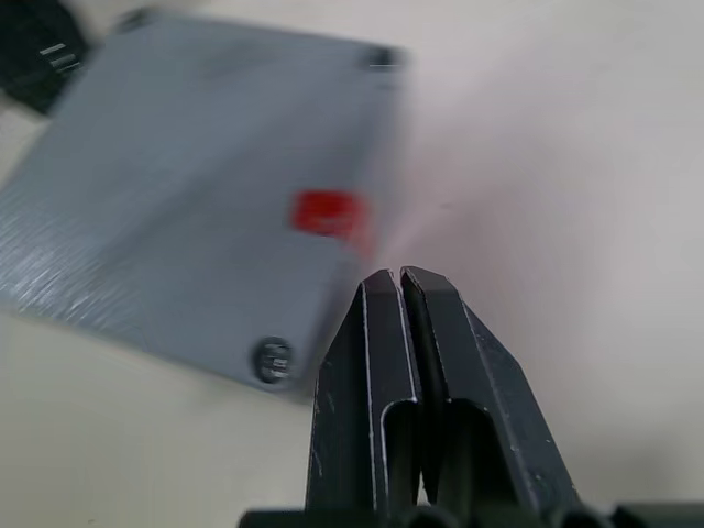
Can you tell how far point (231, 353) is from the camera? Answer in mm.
Point (231, 353) sits about 84 mm away.
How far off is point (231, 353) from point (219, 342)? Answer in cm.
Close to 0.3 cm.
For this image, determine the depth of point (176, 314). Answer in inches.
It's 3.4 in away.
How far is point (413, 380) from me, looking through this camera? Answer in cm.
Approximately 6.2 cm.
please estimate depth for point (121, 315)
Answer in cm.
Approximately 8.8 cm.
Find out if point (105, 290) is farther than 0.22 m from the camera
no
